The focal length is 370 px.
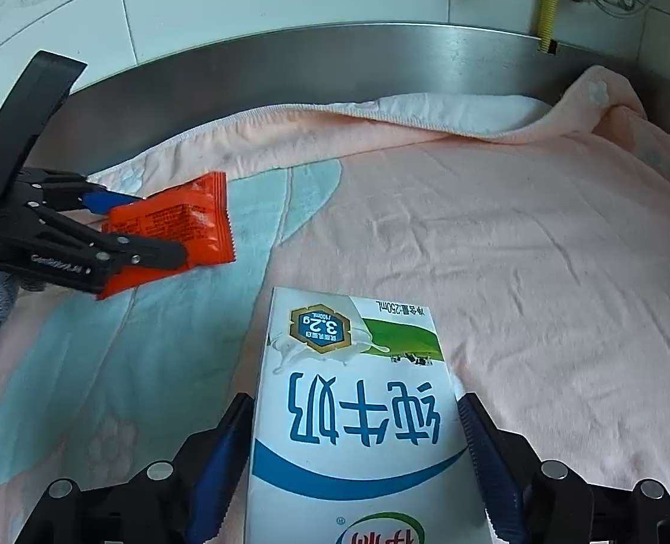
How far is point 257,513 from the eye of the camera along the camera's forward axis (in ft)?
0.243

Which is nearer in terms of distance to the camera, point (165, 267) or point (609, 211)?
point (165, 267)

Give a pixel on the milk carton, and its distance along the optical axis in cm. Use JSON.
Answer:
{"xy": [361, 455], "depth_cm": 9.0}

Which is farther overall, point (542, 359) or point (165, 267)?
point (165, 267)

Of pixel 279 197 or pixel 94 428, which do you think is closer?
pixel 94 428

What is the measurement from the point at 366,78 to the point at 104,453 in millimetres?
366

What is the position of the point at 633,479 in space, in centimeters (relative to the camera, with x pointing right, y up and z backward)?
(13.6, -9.1, -10.4)

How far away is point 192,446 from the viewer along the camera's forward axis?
8.1cm

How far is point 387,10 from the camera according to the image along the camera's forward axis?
30.0 centimetres

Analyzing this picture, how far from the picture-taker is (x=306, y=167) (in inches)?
12.11

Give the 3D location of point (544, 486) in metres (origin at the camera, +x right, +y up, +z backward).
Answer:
(0.046, -0.046, -0.060)

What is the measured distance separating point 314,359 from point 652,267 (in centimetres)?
25.3

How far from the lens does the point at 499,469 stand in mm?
72

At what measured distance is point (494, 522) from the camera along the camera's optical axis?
6.7cm

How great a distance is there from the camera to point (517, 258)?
21.1 centimetres

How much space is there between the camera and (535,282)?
0.640 feet

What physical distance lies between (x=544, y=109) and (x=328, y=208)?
28.4cm

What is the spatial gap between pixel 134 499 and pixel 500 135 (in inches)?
14.52
